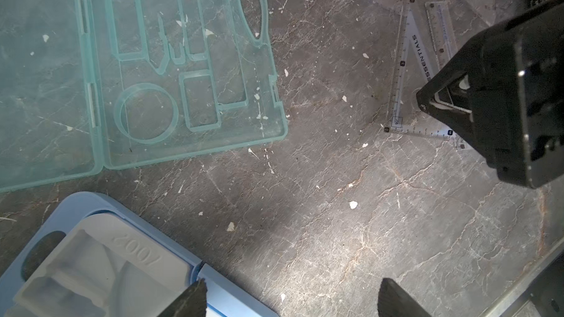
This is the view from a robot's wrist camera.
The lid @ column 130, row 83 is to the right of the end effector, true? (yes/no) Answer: no
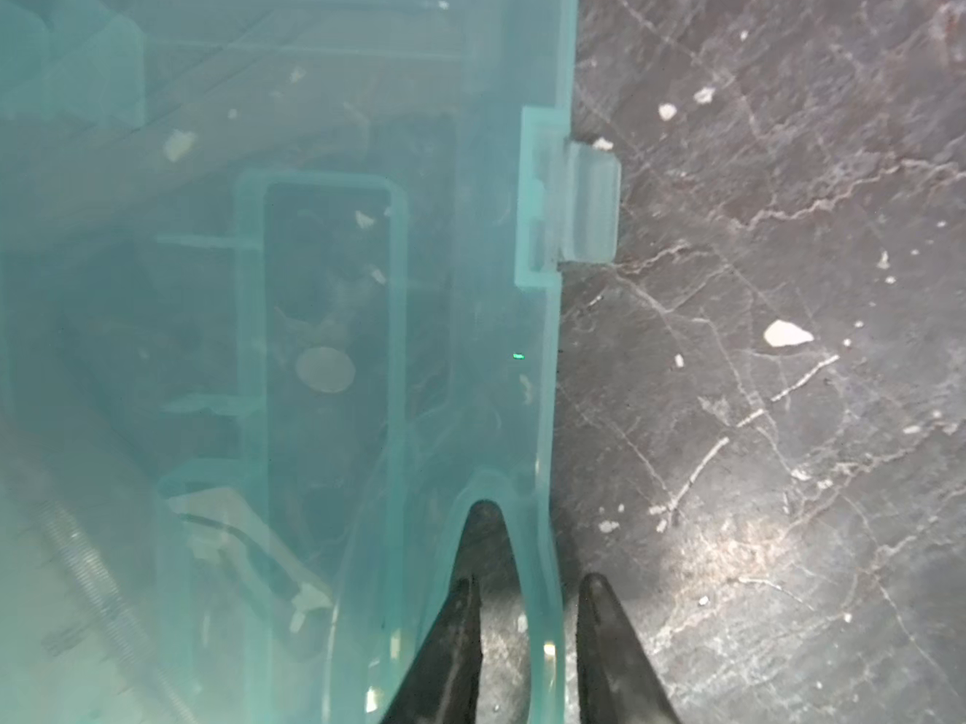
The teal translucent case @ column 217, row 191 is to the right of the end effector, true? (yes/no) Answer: no
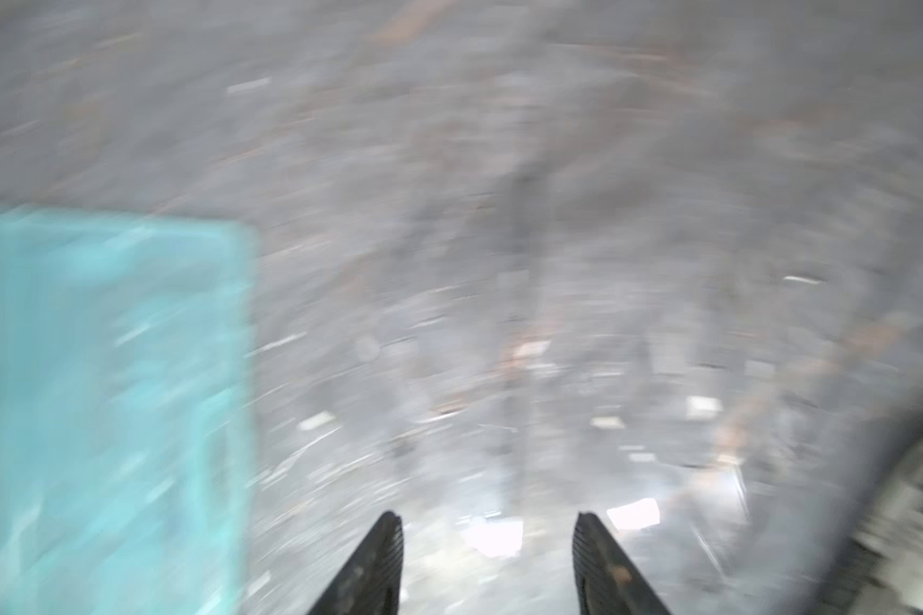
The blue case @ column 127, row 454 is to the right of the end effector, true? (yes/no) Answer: no
